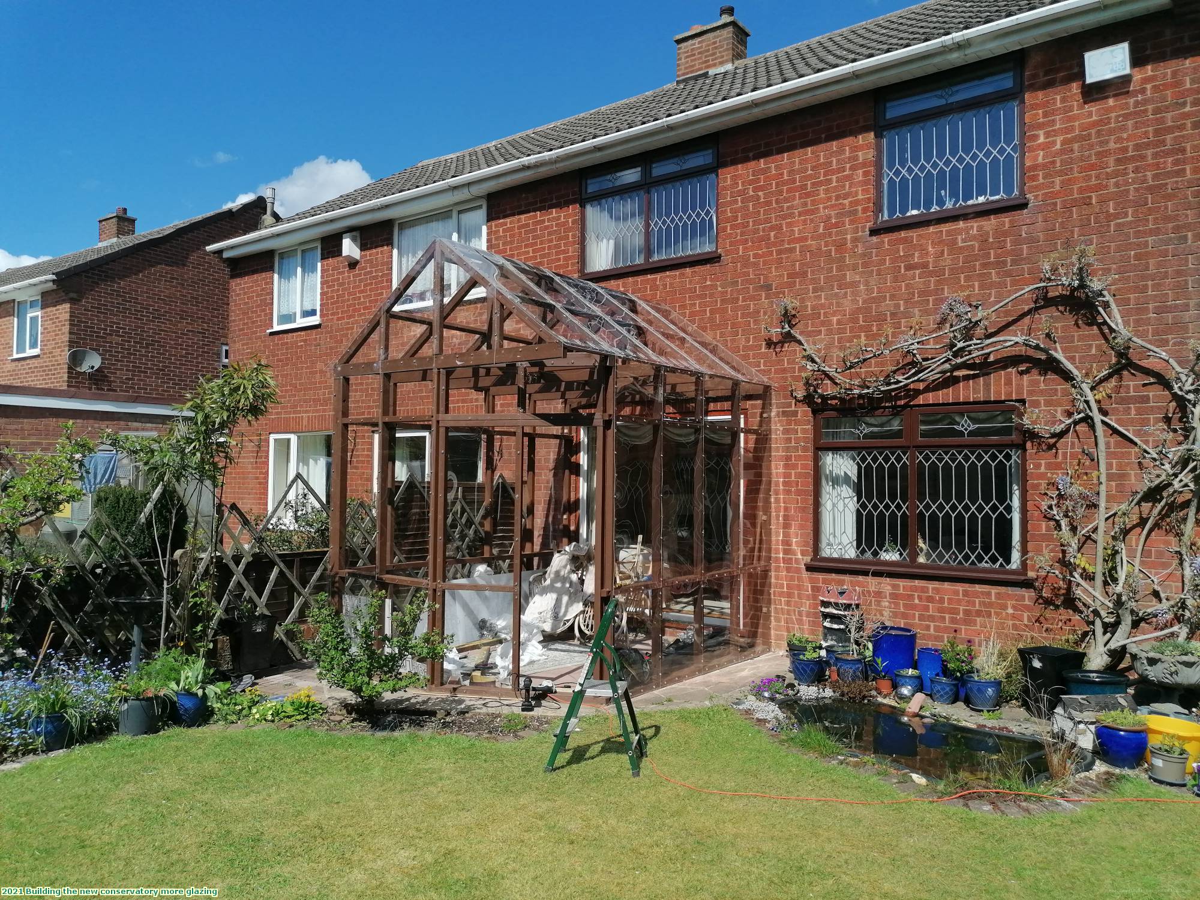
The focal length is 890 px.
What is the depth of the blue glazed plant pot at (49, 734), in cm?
655.1
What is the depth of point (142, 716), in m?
6.867
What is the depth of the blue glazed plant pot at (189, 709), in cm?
717.6
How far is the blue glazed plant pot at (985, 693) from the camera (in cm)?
742.6
